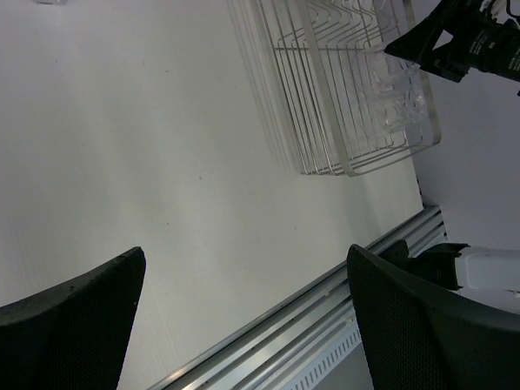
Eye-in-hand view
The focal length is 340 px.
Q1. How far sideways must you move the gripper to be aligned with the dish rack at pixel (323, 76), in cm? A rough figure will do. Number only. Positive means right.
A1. +10

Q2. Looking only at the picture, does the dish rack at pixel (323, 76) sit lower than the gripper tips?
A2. No

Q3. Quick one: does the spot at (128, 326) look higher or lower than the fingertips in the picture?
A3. Lower

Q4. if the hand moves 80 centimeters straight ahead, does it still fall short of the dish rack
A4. No

